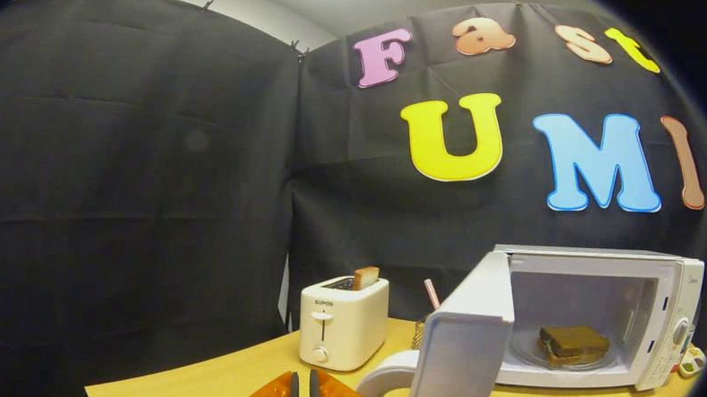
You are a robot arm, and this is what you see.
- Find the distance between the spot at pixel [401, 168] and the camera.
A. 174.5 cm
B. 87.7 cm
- B.
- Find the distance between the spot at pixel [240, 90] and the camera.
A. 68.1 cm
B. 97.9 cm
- B.
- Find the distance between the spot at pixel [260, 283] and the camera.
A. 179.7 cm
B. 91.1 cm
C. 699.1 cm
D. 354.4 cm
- B.
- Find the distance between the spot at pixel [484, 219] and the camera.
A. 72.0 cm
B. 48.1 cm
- A.
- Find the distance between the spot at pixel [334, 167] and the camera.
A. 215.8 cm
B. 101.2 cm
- B.
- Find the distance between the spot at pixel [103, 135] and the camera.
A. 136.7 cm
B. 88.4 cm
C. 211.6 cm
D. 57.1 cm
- D.
